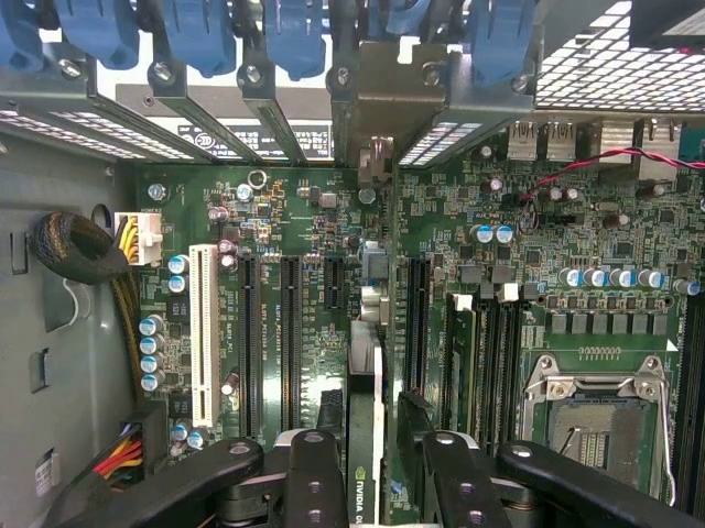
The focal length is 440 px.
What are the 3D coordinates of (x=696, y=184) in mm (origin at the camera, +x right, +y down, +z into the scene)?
(172, -42, 213)

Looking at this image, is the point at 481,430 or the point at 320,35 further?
the point at 481,430

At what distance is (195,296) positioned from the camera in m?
0.199

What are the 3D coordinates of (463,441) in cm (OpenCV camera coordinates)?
(2.7, 4.2, 10.5)

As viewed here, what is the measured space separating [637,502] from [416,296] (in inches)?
5.37

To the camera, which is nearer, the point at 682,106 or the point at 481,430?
the point at 682,106

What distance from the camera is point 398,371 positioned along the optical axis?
21.6 centimetres

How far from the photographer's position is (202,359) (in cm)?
20.3

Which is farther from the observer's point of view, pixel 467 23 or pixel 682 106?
pixel 682 106

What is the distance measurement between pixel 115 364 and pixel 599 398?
0.240 m

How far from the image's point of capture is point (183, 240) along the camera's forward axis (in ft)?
0.682

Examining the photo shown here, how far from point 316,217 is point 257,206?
2.9 cm

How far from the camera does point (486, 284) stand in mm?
199

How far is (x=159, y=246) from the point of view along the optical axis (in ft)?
0.670

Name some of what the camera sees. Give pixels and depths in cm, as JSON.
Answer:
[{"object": "empty CPU socket", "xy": [600, 424], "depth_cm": 22.1}, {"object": "green motherboard", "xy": [320, 220], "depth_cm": 21.0}, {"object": "blue slot clips", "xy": [297, 39], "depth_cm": 8.6}, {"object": "gpu", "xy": [364, 440], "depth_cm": 13.7}]

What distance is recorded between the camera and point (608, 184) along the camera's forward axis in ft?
0.689

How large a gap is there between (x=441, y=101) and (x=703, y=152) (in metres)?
0.189

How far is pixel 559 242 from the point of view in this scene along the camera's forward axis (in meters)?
0.214
